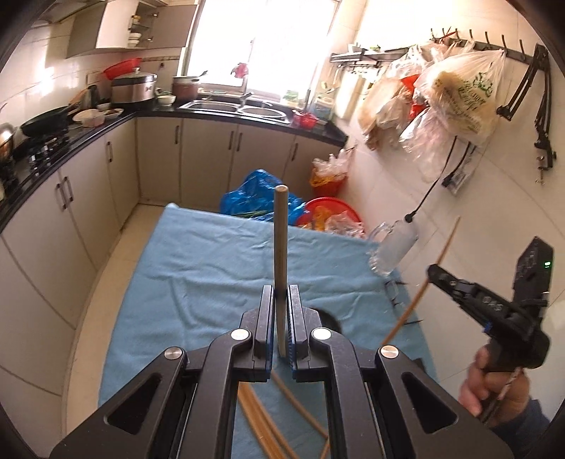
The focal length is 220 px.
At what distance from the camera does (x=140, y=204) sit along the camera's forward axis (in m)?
1.506

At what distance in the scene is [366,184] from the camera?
1.066m

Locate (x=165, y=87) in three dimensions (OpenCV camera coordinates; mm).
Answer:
(-962, -1233, 1313)

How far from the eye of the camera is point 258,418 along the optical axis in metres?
0.249

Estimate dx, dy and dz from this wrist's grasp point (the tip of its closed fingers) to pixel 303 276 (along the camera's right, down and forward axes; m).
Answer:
(0.053, 0.062, 0.372)

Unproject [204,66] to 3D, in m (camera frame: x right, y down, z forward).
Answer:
(-0.652, -1.441, 1.353)

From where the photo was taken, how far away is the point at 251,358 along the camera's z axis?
7.2 centimetres

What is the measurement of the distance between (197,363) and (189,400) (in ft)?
0.052

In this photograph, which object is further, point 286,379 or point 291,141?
point 291,141

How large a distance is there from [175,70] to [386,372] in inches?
80.89

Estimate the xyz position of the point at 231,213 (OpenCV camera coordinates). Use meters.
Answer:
(-0.196, -0.085, 0.837)

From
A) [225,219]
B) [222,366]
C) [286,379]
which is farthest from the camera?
[225,219]

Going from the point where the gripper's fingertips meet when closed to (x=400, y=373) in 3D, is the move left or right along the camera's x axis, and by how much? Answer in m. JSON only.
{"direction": "right", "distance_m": 0.039}

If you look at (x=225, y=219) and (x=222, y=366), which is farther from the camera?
(x=225, y=219)

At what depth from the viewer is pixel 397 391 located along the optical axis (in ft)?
0.148

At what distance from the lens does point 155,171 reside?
1.350 metres

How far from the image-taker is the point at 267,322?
3.50 inches

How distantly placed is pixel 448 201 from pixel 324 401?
67.9cm

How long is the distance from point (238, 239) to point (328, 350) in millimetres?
480

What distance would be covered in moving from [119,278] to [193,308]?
1041 millimetres

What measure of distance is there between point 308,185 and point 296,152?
271 millimetres

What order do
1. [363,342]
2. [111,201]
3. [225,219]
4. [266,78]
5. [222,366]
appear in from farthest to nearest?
[266,78], [111,201], [225,219], [363,342], [222,366]

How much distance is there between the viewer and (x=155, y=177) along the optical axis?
4.537 ft

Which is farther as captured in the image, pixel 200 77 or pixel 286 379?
pixel 200 77

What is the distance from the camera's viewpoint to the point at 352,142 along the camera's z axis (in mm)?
1233

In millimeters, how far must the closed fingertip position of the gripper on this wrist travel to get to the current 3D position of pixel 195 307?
306

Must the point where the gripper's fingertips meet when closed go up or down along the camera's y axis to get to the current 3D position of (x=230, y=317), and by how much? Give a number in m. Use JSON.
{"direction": "down", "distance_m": 0.118}
